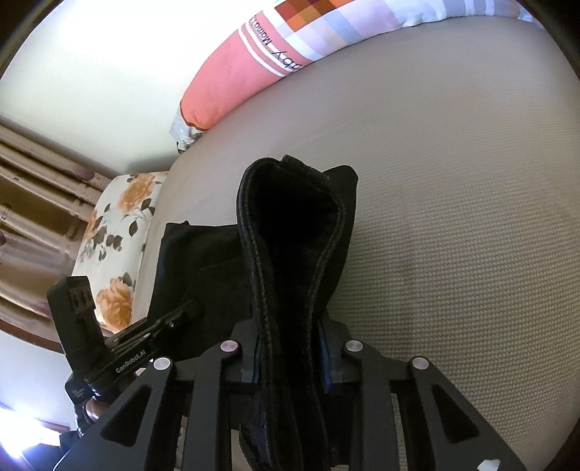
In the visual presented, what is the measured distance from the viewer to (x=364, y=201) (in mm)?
186

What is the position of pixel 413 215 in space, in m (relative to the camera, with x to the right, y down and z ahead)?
(0.097, -0.024, 0.154)

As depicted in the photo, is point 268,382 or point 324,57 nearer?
point 268,382

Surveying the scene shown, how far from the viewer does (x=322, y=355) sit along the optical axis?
78 millimetres

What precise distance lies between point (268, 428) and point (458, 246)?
0.156 meters

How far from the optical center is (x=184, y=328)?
18.7cm

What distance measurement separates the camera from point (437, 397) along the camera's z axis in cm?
5.1

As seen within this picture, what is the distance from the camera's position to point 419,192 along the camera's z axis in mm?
155

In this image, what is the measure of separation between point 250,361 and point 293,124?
1.025 ft

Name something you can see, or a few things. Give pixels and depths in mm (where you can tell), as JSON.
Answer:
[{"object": "floral pillow", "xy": [116, 236], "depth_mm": 598}, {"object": "pants", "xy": [297, 225]}, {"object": "striped curtain", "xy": [36, 202]}]

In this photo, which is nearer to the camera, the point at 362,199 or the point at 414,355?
the point at 414,355

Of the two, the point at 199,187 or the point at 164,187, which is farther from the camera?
the point at 164,187

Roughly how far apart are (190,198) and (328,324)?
1.465 ft

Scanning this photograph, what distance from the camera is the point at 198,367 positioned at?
0.066m

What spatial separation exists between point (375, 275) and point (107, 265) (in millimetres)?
773

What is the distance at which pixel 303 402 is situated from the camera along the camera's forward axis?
0.237 ft

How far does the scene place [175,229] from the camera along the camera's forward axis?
238mm

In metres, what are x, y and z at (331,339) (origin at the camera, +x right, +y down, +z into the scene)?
(0.017, 0.038, 0.084)
